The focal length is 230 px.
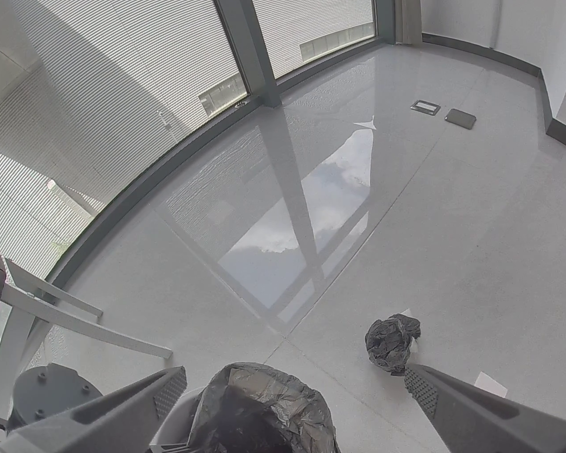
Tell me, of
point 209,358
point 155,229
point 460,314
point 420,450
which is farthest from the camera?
point 155,229

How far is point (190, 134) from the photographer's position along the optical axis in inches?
42.36

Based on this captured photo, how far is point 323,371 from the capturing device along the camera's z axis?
1.352 feet

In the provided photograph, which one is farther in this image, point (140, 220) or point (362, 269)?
point (140, 220)

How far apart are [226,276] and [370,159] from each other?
60.5 centimetres

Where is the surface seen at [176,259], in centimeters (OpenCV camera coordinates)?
(-34.2, 10.0, 69.3)

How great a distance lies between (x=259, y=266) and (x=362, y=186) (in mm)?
394

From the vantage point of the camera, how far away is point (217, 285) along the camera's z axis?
602 millimetres

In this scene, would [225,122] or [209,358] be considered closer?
[209,358]

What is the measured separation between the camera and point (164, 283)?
0.649 meters

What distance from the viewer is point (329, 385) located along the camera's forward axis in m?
0.392

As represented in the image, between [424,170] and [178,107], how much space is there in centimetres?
106.1

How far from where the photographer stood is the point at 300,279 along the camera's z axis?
21.86 inches

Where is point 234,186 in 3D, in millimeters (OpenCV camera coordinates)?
(-177, -146, 833)

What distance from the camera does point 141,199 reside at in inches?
37.27

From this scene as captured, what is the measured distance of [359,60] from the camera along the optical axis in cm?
142.8

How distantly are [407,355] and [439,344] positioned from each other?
0.126 m

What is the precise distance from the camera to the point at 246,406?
205 mm

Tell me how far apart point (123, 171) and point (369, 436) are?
4.110 ft

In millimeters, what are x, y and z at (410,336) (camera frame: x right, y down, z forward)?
(194, 162, 294)

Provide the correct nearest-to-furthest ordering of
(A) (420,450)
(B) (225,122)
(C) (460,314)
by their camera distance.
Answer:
(A) (420,450)
(C) (460,314)
(B) (225,122)

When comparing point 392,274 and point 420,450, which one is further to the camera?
point 392,274

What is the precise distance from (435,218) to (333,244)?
0.978ft
